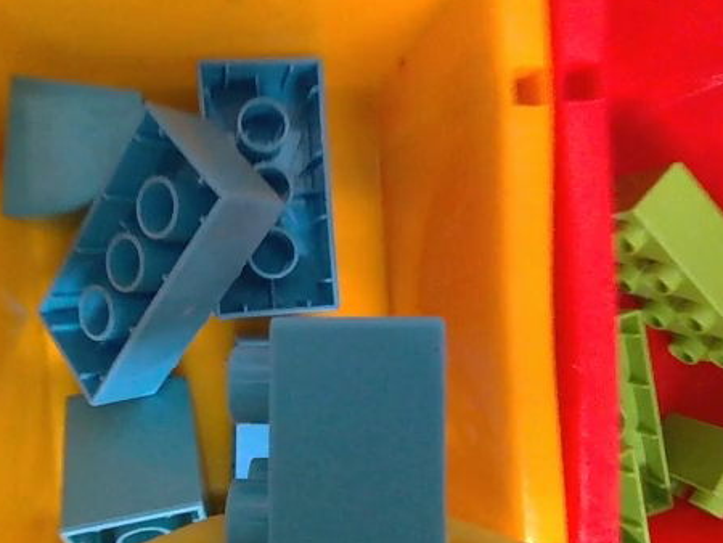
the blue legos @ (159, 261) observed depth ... 136 mm
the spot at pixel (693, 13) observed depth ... 160 mm
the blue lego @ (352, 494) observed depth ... 64 mm
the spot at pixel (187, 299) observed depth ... 134 mm
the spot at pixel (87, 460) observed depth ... 140 mm
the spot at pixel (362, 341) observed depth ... 67 mm
